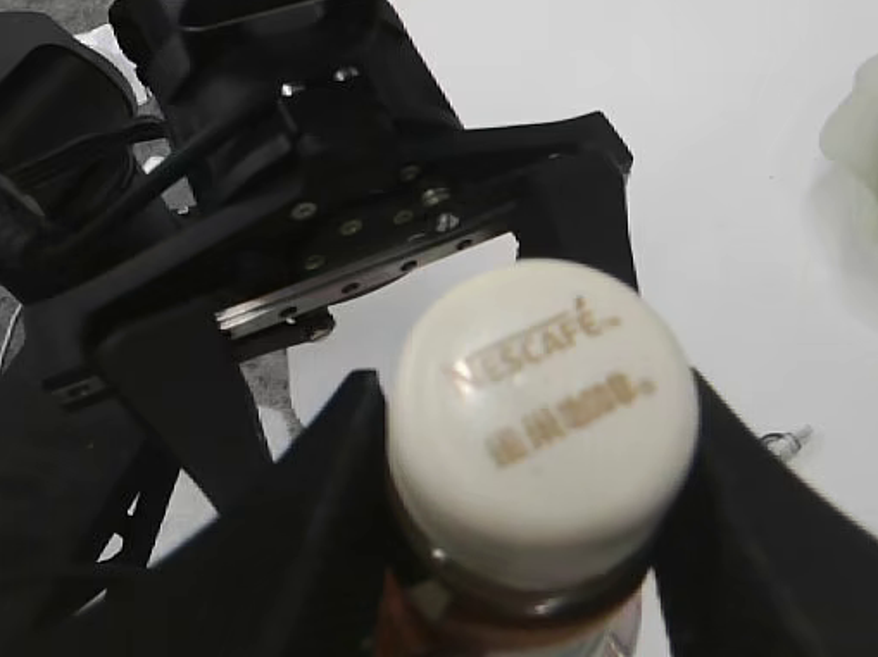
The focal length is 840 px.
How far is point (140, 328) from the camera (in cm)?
16.8
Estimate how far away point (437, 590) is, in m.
0.090
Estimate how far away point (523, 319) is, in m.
0.091
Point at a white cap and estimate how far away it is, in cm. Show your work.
Pixel: (542, 431)
Endpoints: (488, 579), (592, 270)
Size in pixels = √((592 − 488)² + (579 − 270)²) = 326 px
Real size ≈ 3.4 cm
Depth = focal length × real size / size in pixels = 840 × 3.4 / 326 = 8.8 cm
